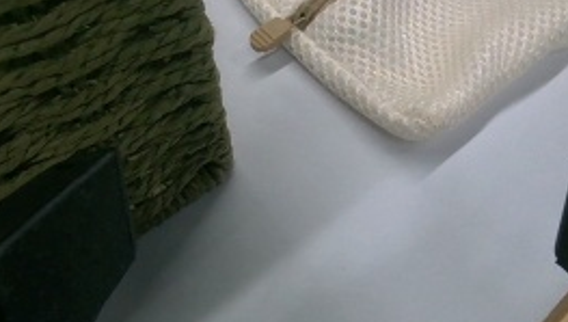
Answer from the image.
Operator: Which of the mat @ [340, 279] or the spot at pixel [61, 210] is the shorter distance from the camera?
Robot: the spot at pixel [61, 210]
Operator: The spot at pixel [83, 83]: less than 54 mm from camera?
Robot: no
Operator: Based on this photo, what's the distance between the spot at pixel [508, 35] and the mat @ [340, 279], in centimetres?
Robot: roughly 11.3 cm
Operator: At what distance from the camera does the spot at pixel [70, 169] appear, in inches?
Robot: roughly 3.3 in
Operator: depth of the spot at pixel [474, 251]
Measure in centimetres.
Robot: roughly 14.2 cm
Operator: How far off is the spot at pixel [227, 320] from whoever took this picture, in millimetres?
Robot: roughly 132 mm
